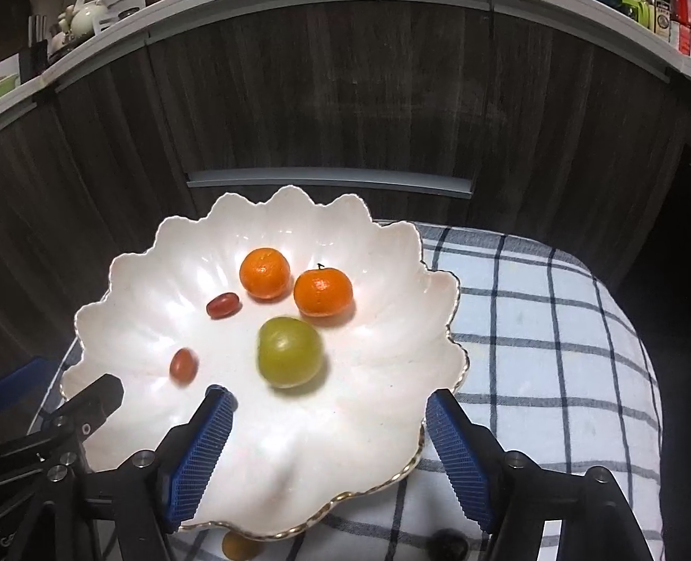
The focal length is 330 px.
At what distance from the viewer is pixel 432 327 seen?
20.9 centimetres

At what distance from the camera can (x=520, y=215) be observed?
55.7 centimetres

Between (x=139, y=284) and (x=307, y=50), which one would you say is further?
(x=307, y=50)

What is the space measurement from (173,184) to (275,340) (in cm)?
63.3

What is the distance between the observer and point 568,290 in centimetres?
27.8

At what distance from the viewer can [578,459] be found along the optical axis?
0.545ft

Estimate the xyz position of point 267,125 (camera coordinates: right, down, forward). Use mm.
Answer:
(-137, -284, 534)

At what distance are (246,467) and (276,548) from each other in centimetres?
5.9

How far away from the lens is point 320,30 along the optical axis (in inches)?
15.54

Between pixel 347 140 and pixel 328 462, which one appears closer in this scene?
pixel 328 462

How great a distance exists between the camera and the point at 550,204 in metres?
0.520

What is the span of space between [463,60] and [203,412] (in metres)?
0.532

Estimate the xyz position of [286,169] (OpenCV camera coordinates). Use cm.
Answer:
(-11.1, -21.5, 59.4)

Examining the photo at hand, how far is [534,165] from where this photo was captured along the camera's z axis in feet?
1.574

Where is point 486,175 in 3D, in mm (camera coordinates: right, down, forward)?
(251, -189, 522)

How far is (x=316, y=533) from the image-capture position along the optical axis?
0.155 metres

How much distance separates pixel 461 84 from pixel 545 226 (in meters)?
0.319

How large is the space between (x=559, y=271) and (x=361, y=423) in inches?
10.34

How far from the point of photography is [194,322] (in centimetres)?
26.8

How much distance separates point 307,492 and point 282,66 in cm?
56.3

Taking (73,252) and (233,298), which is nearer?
(233,298)

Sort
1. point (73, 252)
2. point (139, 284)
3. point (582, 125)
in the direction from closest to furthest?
point (139, 284)
point (582, 125)
point (73, 252)

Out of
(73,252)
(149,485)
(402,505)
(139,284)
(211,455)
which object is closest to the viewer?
(149,485)
